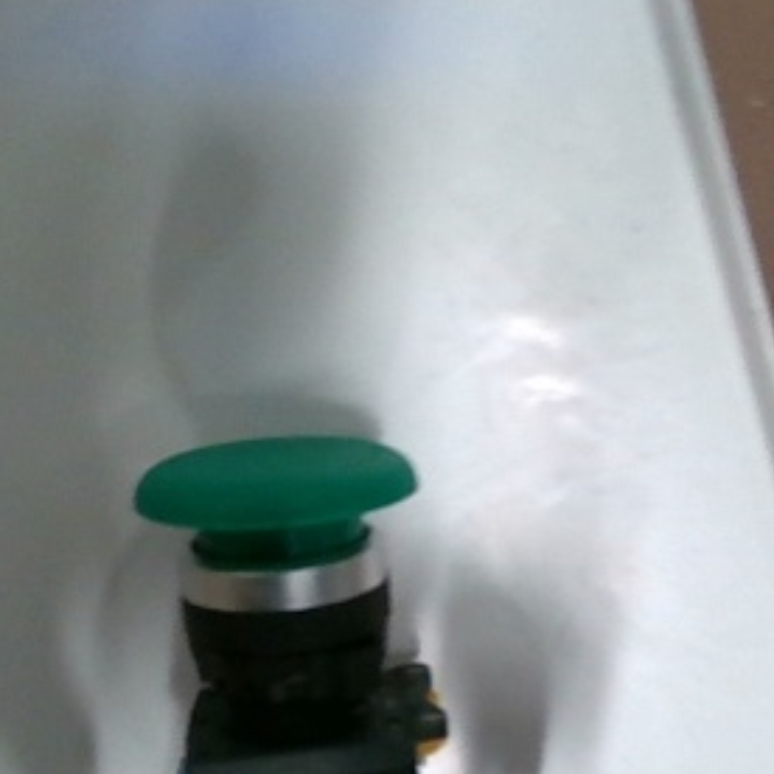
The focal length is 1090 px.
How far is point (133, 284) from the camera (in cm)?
18.2
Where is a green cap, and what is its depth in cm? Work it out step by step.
Location: (276, 503)
Edges: (136, 504), (394, 504)
Size in pixels = 394 - 136 = 258 px
Real size ≈ 3.8 cm
Depth = focal length × real size / size in pixels = 1090 × 3.8 / 258 = 16.1 cm
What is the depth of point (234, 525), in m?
0.158
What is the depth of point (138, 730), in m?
0.196
